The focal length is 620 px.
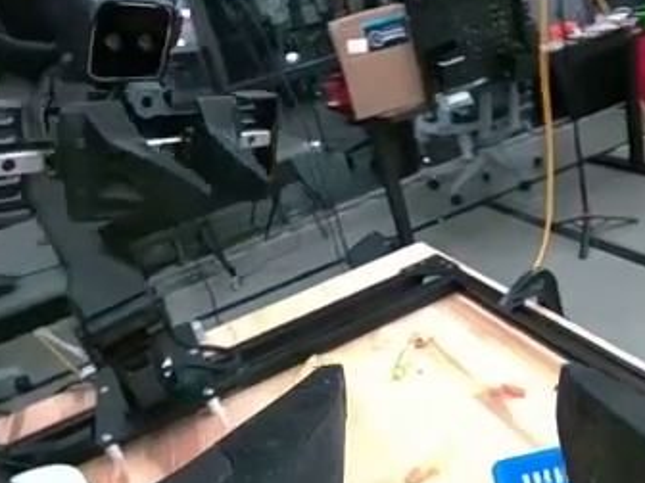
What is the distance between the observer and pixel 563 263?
2.438 m

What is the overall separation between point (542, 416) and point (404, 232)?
231.4cm

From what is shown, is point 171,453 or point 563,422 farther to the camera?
point 171,453

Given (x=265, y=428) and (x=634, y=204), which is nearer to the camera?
(x=265, y=428)

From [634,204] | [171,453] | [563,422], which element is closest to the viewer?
[563,422]

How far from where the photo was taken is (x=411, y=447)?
51.7 cm

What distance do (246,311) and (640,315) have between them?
5.373 feet

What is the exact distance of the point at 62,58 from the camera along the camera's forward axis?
371mm

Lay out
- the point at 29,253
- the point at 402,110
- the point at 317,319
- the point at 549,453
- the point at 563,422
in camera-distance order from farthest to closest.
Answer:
the point at 402,110
the point at 29,253
the point at 317,319
the point at 549,453
the point at 563,422

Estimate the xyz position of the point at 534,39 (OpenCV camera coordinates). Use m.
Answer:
(0.816, -0.777, 2.351)

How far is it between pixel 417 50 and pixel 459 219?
1169mm

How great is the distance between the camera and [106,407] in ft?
2.285

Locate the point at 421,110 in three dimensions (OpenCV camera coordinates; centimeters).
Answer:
(37.3, -48.6, 232.1)

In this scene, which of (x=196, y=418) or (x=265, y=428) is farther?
(x=196, y=418)

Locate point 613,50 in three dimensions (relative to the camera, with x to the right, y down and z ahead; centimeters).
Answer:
(136.3, -89.8, 281.9)

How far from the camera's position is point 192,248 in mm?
3603

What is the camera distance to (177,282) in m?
3.390

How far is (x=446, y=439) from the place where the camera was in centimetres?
51.1

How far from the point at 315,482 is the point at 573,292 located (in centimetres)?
234.0

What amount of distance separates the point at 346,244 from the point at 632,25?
1652mm

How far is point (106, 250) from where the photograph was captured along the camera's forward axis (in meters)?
0.632

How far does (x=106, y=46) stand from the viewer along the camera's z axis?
1.126ft

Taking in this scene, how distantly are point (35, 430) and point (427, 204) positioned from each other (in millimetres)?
2912
